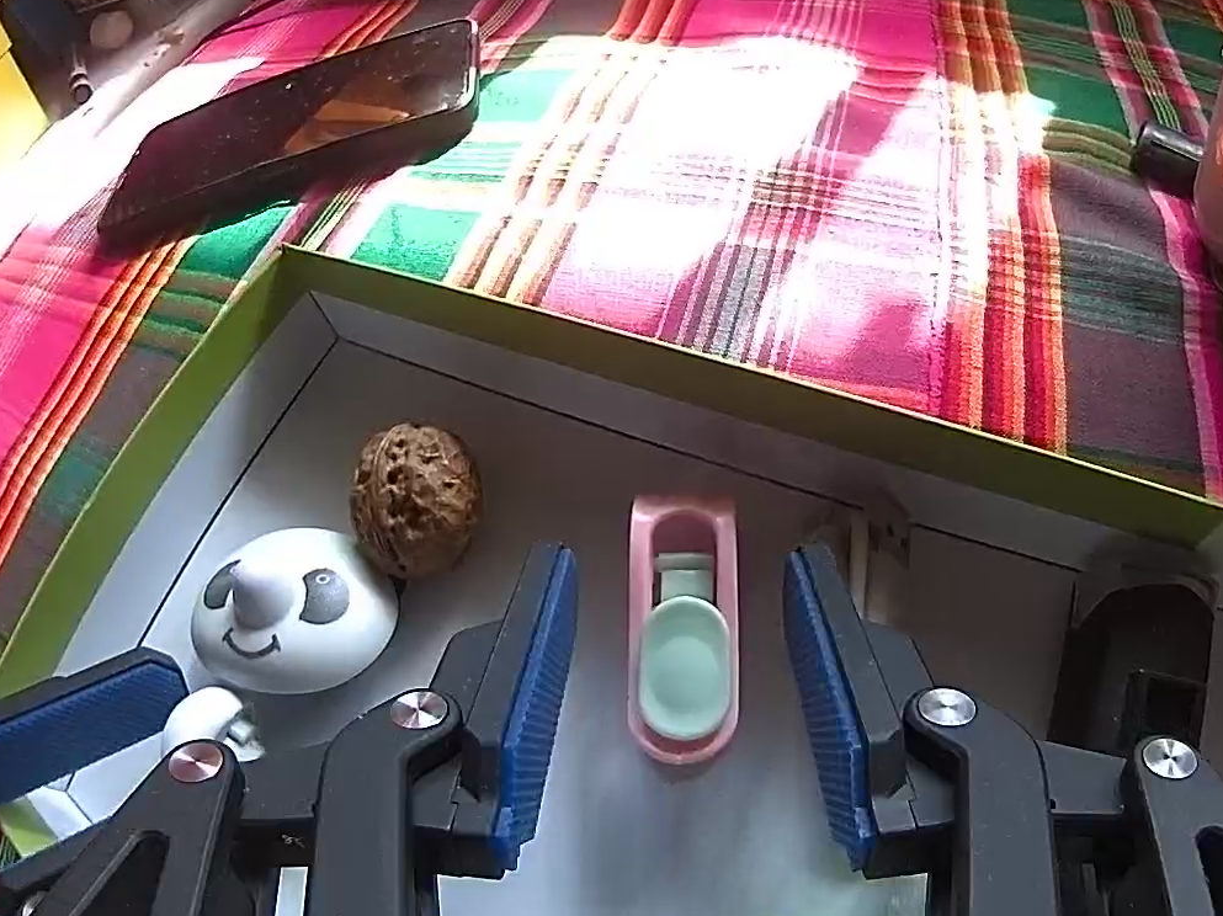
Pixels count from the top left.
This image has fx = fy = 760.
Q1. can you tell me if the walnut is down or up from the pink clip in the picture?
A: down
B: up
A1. B

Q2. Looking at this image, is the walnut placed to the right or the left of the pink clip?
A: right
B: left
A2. B

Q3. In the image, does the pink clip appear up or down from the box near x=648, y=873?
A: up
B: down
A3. A

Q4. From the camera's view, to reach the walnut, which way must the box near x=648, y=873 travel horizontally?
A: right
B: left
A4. B

